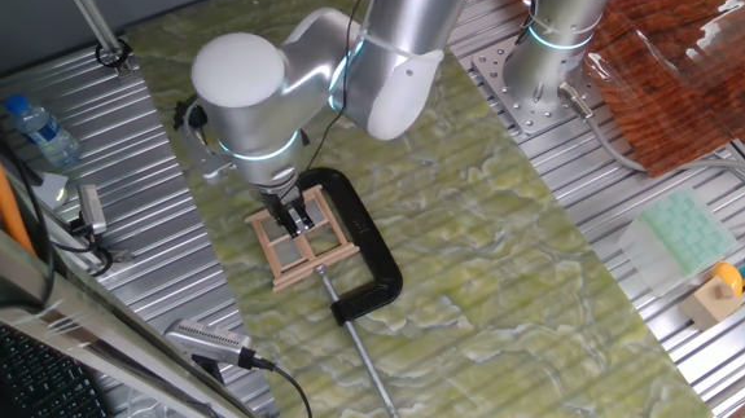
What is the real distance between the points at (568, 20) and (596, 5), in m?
0.051
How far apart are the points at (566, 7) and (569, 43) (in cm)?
8.7
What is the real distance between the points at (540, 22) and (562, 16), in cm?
5.2
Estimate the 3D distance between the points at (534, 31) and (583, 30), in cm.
9.0
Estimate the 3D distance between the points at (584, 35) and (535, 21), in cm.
9.1
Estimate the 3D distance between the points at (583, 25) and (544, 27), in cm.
6.7
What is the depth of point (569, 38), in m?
1.062
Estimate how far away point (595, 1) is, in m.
0.991
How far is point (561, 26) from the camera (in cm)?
104.0
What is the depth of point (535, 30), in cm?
108.9
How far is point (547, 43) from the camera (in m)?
1.087
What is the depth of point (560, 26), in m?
1.041
